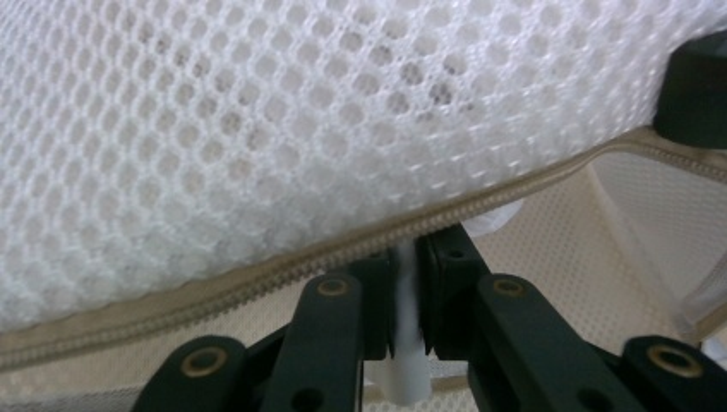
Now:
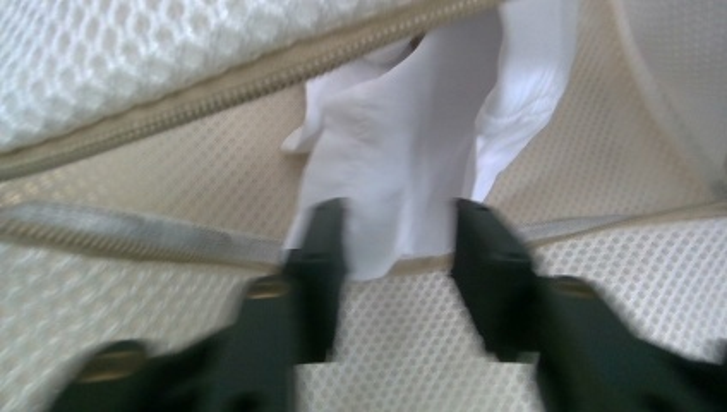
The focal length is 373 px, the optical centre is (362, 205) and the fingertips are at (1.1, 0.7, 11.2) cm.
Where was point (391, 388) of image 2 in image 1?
out of view
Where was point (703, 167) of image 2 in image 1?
[666, 298]
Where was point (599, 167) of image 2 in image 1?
[562, 287]
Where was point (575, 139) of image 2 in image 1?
[539, 257]
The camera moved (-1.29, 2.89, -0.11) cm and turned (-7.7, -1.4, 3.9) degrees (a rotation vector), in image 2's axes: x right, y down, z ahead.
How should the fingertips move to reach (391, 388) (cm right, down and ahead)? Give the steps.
In image 1: out of view, so can't triangulate
Estimated depth ≈ 14.2 cm
Right of the camera = (x - centre x) * depth / focal length = (391 - 362) * 14.2 / 373 = 1.1 cm
Down from the camera = (y - centre y) * depth / focal length = (388 - 205) * 14.2 / 373 = 7.0 cm
From the fingertips = (right, down, depth) - fingertips = (1.1, 7.0, 14.2) - (1.1, 0.7, 11.2) = (0.0, 6.3, 3.0) cm
Between the fingers? no
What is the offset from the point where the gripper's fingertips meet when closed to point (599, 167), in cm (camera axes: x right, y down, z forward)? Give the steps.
In image 1: (562, 287)
Lens distortion: small
With the camera's turn undone = (562, 287) rotated by (7.7, 1.4, -3.9) degrees = (574, 223)
Disparity in y = 223 - 167 = 56 px
Pixels from centre = 223 - 205 = 18 px
Depth = (focal length * move down - pixels from centre * move ahead) / disparity = (373 * 2.89 - 18 * (-0.11)) / 56 = (1077.97 - (-1.98)) / 56 = 1079.95 / 56 = 19.3 cm
Right of the camera = (x - centre x) * depth / focal length = (599 - 362) * 19.3 / 373 = 12.3 cm
Down from the camera = (y - centre y) * depth / focal length = (167 - 205) * 19.3 / 373 = -2.0 cm
From the fingertips = (right, down, depth) - fingertips = (12.3, -2.0, 19.3) - (1.1, 0.7, 11.2) = (11.2, -2.7, 8.1) cm
Between the fingers? no
